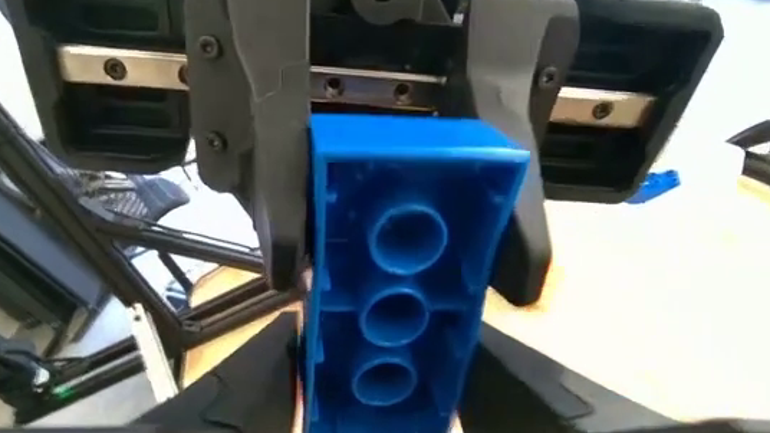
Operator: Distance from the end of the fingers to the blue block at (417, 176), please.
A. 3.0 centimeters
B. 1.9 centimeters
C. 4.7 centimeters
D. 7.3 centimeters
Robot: C
